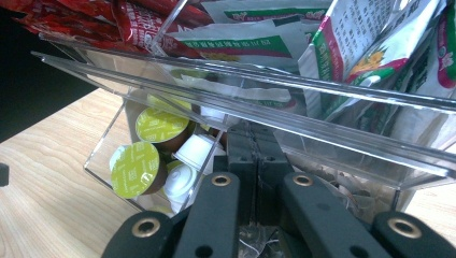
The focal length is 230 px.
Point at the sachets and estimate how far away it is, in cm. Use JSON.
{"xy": [371, 38], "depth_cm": 11.7}
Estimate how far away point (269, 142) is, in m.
0.094
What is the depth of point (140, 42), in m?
0.116
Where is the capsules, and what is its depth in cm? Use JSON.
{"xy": [134, 167], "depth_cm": 21.0}
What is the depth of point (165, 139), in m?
0.218
